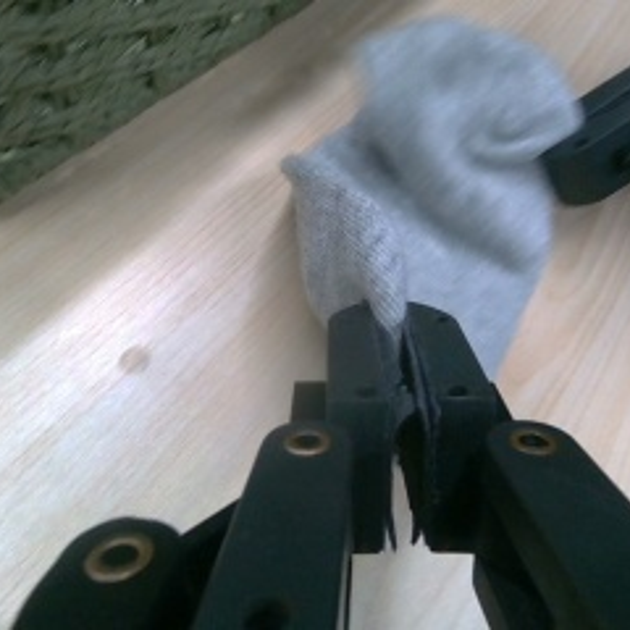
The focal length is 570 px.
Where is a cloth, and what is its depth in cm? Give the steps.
Pixel: (423, 198)
Edge pixels: (320, 144), (549, 221)
Apparent span = sqrt((549 - 320)^2 + (221 - 144)^2) = 242 px
Actual span ≈ 7.1 cm
Depth = focal length * actual span / apparent span = 570 * 7.1 / 242 = 16.7 cm
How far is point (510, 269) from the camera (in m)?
0.165
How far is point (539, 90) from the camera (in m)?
0.162
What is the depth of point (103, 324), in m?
0.128
